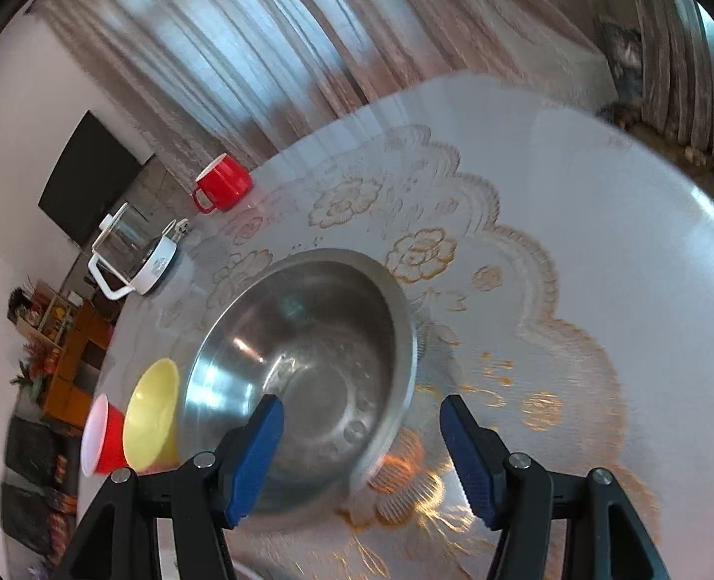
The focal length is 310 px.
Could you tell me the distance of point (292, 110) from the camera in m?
1.376

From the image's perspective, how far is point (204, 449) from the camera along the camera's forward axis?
15.7 cm

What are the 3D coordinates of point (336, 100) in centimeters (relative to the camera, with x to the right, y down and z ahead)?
(-10.8, -100.1, 138.1)

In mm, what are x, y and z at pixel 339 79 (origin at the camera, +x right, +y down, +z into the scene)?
(-94, -1094, 1300)

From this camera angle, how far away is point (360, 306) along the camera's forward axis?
179 millimetres

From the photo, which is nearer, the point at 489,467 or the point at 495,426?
the point at 489,467

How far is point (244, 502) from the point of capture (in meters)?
0.065

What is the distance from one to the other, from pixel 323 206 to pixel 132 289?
1.470 feet

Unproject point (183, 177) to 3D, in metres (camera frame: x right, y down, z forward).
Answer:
(-1.038, -0.703, 1.540)

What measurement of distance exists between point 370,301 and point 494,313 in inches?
2.95

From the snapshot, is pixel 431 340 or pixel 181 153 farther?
pixel 181 153

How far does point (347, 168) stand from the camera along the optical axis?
1.246 ft

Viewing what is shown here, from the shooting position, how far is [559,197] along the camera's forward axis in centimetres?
19.5

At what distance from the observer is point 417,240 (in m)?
0.237

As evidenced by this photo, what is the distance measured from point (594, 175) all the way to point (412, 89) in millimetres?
434

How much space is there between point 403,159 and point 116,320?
113.44 inches

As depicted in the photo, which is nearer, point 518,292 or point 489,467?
point 489,467

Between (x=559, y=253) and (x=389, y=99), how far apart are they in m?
0.486

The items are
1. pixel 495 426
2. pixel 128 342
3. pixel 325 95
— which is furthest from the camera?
pixel 325 95

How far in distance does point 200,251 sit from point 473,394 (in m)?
0.486

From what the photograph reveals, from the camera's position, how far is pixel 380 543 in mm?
117

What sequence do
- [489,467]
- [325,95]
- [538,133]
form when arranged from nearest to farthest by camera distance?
[489,467] → [538,133] → [325,95]

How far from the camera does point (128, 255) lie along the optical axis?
472mm
